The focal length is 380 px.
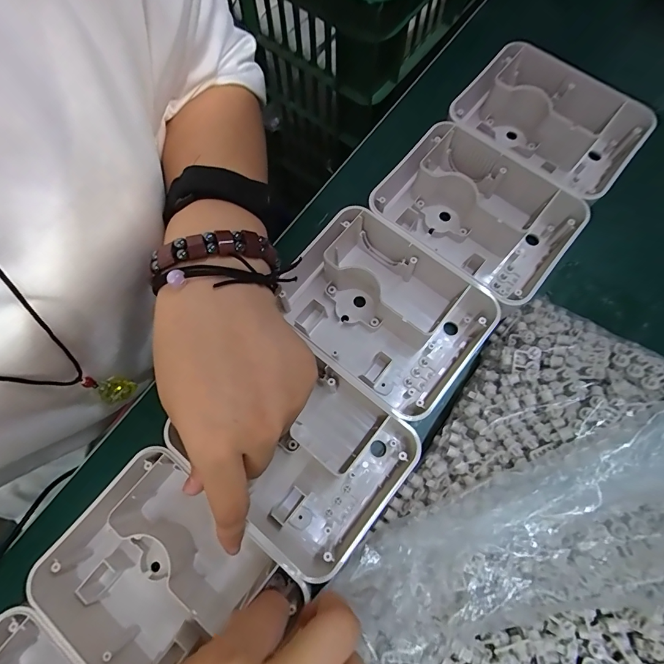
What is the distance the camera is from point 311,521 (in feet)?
0.786

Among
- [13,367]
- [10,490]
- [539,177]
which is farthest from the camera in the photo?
[10,490]

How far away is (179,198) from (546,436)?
22.9 cm

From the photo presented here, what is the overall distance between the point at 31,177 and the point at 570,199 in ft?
1.001

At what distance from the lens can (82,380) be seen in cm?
20.5

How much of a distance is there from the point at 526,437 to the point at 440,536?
6.9cm

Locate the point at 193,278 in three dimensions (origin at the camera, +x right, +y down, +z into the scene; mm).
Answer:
(-62, -24, 171)

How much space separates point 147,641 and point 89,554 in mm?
62

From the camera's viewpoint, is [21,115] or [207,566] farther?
[207,566]

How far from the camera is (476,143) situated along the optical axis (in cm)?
27.7

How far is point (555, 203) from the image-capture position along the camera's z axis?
0.901 ft

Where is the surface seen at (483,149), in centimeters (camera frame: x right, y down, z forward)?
(11.0, -13.2, 27.7)

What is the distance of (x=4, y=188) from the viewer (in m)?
0.136

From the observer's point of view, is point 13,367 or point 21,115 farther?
point 13,367

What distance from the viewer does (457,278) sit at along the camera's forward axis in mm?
250

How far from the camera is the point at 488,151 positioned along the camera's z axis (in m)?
0.278

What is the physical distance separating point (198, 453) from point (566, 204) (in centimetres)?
28.6

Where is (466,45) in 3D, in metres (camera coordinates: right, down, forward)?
(0.108, -0.231, 0.308)

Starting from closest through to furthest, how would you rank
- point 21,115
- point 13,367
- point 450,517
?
point 21,115 → point 13,367 → point 450,517

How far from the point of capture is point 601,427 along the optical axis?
19.3 cm

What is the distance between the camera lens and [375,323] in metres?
0.269

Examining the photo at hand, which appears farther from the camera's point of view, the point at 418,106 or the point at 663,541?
the point at 418,106

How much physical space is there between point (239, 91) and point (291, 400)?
0.211 metres
